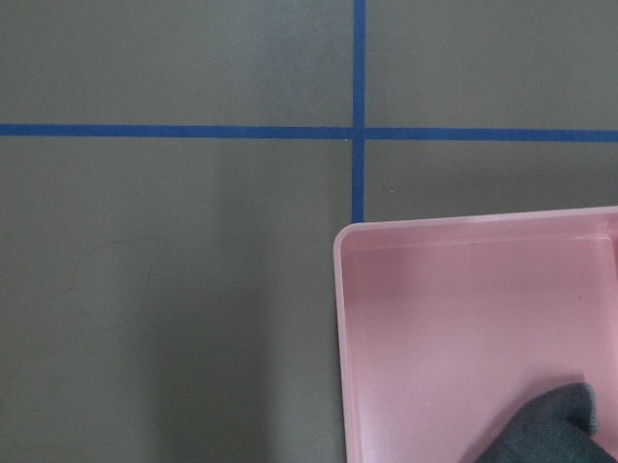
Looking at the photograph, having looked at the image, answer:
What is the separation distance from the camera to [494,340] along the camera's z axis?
361mm

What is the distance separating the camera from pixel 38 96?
0.381 m

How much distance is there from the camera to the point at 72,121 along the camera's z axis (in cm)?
37.9

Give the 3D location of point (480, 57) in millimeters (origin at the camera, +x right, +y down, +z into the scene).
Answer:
(147, -149, 385)

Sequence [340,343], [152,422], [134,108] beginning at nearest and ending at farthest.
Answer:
[340,343] → [152,422] → [134,108]

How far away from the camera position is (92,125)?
37.9cm

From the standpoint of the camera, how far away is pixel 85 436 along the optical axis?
0.355 meters

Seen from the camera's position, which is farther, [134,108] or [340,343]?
[134,108]

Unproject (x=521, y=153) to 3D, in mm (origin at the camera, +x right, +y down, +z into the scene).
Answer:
(178, -66, 377)

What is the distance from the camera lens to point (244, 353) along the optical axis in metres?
0.362

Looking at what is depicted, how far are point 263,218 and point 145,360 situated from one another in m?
0.147

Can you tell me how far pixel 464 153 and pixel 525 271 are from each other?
0.357ft

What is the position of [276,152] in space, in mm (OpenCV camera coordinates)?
(-27, -66, 377)

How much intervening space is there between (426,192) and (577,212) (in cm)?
12.4

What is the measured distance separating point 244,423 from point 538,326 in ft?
0.813

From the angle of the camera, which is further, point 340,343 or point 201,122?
point 201,122

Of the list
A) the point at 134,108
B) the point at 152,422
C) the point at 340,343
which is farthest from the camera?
the point at 134,108

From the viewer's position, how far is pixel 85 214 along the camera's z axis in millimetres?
372

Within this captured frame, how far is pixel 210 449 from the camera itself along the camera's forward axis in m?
0.354

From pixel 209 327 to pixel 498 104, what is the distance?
0.998 feet

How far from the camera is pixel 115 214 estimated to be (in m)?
0.372

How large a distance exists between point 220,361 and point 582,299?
0.296 metres
